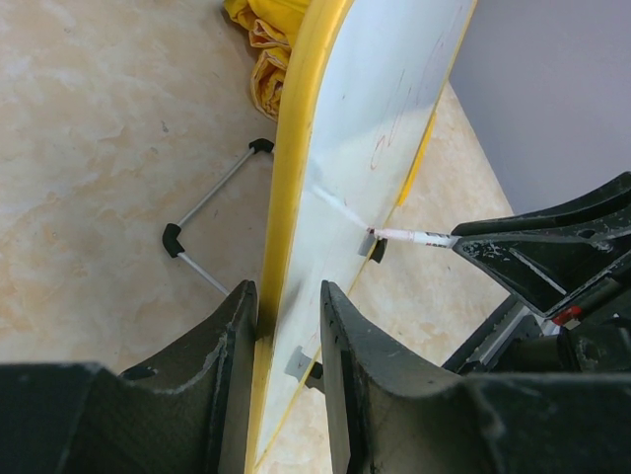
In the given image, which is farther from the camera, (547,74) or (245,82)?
(547,74)

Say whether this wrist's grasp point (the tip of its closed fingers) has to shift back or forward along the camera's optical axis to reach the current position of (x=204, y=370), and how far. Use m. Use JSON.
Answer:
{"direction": "back", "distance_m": 0.077}

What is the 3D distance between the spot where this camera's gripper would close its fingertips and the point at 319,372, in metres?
0.212

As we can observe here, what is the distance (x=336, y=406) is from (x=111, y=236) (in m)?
0.236

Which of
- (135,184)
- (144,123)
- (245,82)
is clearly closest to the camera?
(135,184)

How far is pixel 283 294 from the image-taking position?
0.414ft

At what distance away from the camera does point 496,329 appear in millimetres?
572

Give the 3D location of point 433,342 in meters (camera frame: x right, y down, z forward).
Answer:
(0.131, 0.117, 0.484)

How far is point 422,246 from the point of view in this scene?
53.3 centimetres

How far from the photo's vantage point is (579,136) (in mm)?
734

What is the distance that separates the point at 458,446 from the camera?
0.039 m

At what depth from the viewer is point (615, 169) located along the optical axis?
711 mm

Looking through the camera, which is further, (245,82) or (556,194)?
(556,194)

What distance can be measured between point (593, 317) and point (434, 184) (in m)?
0.341

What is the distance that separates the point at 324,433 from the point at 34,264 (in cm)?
24.8

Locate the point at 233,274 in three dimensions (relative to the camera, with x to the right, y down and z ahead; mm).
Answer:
(-66, 30, 338)

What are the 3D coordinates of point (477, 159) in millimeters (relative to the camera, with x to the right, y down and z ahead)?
(275, -132, 743)

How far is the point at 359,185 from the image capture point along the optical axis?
0.194 meters

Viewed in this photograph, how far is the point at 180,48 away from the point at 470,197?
478 millimetres

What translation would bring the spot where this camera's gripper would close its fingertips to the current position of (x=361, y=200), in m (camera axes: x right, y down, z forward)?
(0.033, -0.038, 0.070)

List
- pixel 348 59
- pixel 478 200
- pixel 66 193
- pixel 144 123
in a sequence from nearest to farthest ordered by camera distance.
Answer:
pixel 348 59
pixel 66 193
pixel 144 123
pixel 478 200

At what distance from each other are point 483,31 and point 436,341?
0.600 meters

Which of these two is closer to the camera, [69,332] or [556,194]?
[69,332]

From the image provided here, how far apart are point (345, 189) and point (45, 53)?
266 millimetres

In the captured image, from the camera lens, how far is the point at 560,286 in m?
0.298

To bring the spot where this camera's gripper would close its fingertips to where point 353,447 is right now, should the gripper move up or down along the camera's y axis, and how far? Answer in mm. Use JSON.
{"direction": "down", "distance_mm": 18}

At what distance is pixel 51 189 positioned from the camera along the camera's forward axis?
265 mm
